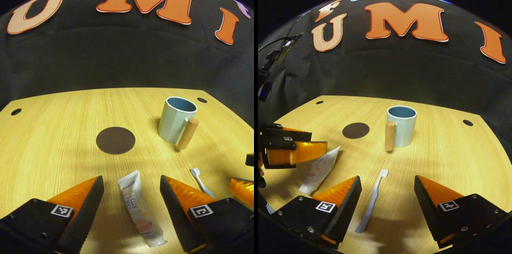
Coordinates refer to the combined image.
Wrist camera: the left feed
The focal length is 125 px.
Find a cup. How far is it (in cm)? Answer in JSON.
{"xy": [175, 118], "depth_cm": 27.0}
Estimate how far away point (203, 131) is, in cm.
37.1
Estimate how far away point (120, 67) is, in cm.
49.6
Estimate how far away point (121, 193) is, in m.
0.20
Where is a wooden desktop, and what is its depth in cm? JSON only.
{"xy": [45, 138], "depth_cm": 28.1}
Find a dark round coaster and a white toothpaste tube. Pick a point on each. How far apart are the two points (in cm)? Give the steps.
Dark round coaster: pixel (116, 139), depth ~ 30.9 cm
White toothpaste tube: pixel (139, 208), depth ~ 16.1 cm
Gap in the image plane ~ 12.3 cm
Depth gap = 30.9 - 16.1 = 14.8 cm
Total distance = sqrt(gap in the image plane**2 + depth gap**2) = sqrt(12.3**2 + 14.8**2) = 19.2 cm
